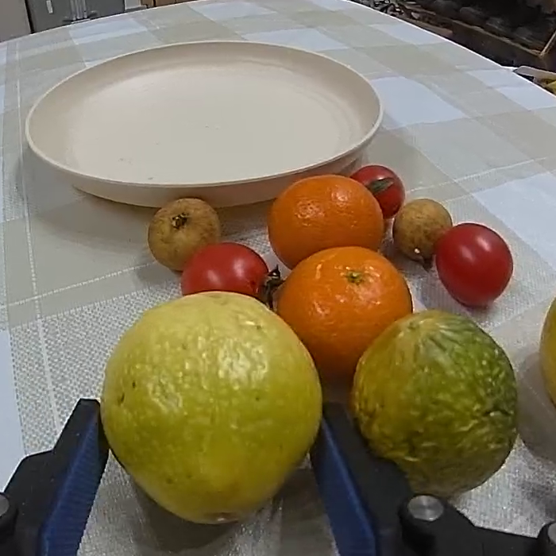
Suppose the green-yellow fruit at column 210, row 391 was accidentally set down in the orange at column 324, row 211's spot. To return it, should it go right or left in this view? Left.
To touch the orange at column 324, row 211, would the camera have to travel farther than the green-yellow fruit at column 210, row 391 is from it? Yes.
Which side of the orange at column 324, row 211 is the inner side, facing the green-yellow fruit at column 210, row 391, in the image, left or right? Left.
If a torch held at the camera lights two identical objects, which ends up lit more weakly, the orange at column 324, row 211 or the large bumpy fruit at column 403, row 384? The orange.
